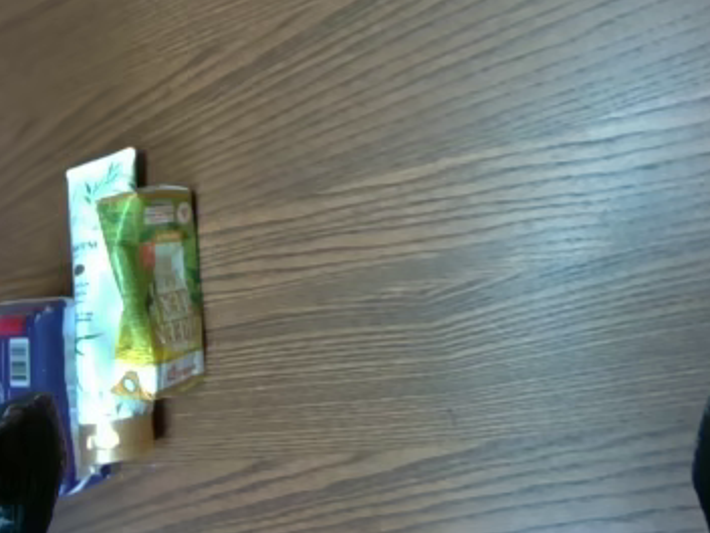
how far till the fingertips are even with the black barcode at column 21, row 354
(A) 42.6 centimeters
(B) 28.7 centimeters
(B)
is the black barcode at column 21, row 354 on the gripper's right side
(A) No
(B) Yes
(A)
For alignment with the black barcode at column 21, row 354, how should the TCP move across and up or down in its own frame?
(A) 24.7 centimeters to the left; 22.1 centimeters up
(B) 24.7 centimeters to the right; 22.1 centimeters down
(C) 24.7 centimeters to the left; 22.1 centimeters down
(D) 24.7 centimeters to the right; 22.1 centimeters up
(C)
